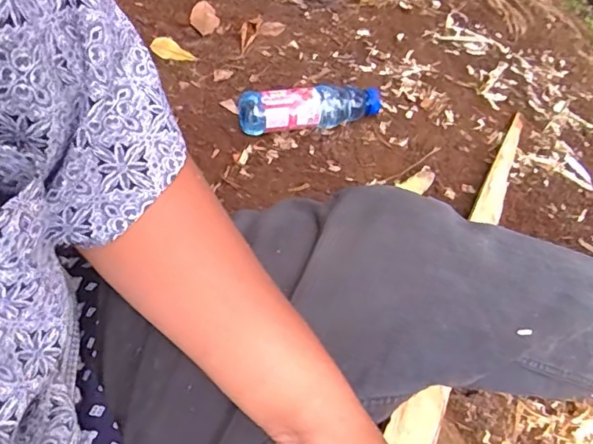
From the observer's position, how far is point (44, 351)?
0.292 metres

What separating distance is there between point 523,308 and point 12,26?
47.0 centimetres

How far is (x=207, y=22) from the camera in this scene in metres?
0.990

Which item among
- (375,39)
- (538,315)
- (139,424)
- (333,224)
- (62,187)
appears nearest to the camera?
(62,187)

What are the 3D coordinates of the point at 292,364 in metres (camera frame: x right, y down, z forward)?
(-0.002, 0.079, 0.305)

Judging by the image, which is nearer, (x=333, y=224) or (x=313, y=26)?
(x=333, y=224)

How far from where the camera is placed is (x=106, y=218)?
30.8 cm

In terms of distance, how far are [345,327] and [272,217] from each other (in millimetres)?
112

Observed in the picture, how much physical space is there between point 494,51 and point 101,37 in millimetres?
1038

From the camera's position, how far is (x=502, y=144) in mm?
903

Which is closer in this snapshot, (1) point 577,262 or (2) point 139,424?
(2) point 139,424

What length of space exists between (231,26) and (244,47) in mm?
79

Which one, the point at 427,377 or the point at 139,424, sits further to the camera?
the point at 427,377

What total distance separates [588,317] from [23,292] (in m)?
0.554

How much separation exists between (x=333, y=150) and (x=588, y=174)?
1.661 ft

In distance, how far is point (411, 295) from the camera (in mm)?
451

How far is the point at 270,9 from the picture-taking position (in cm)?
108.1

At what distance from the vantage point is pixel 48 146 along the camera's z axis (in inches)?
10.86

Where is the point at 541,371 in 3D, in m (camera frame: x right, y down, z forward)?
(0.262, 0.160, 0.586)

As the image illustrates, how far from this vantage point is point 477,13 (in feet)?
4.184

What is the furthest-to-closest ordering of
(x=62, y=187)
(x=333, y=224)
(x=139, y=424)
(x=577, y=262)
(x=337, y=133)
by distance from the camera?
(x=337, y=133) → (x=577, y=262) → (x=333, y=224) → (x=139, y=424) → (x=62, y=187)

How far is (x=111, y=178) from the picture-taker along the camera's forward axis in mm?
311

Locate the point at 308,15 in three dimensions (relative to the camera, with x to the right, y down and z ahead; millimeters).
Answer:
(24, -427, 1087)
